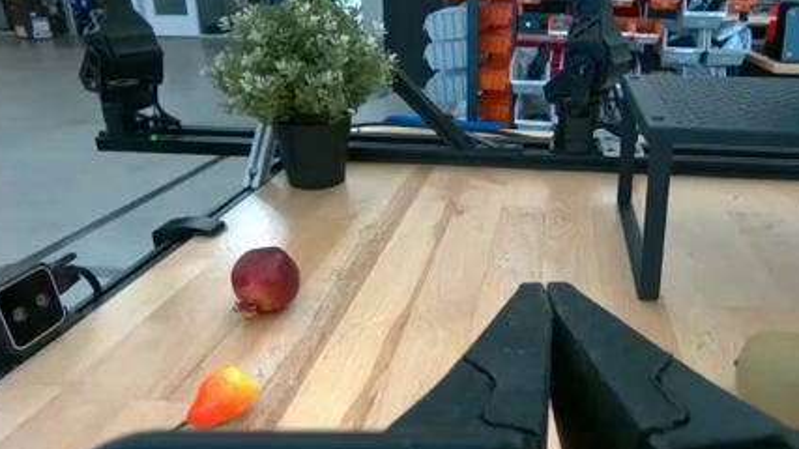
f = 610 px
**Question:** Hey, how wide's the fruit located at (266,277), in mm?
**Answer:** That'd be about 45 mm.

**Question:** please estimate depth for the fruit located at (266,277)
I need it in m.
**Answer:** I'd say 0.424 m.

